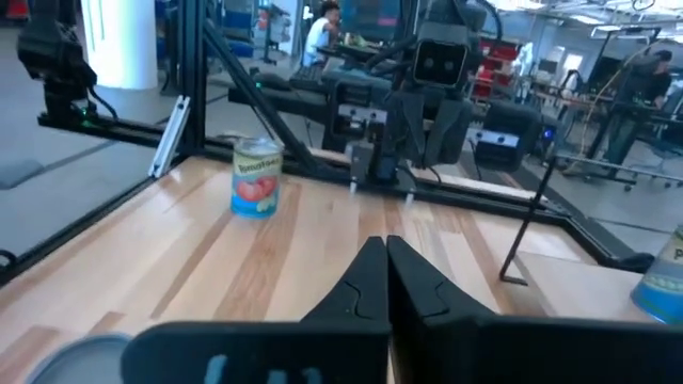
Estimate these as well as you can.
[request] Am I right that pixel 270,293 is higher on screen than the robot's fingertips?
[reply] no
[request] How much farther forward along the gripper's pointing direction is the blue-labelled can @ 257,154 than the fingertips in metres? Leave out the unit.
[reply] 0.35
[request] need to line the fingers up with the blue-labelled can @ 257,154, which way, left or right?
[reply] left
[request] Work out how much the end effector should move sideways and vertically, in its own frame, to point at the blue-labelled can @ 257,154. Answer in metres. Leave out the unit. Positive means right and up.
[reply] [-0.13, -0.06]
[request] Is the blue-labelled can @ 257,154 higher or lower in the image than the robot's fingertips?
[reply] higher
